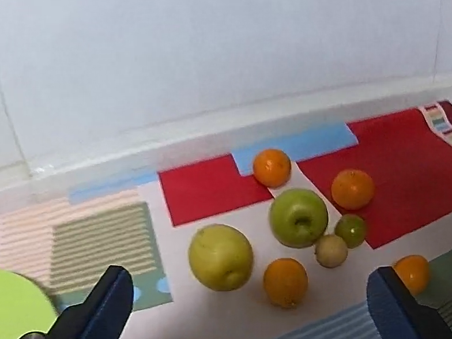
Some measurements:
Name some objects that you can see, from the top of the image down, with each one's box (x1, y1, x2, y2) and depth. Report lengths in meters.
orange fruit: [253, 149, 291, 188], 0.357 m
orange fruit: [331, 169, 375, 211], 0.322 m
green apple: [269, 189, 329, 248], 0.279 m
green lime: [334, 214, 367, 249], 0.284 m
green apple: [188, 224, 254, 291], 0.246 m
small beige fruit: [315, 235, 348, 268], 0.268 m
orange fruit: [393, 255, 430, 296], 0.234 m
orange fruit: [263, 258, 308, 308], 0.239 m

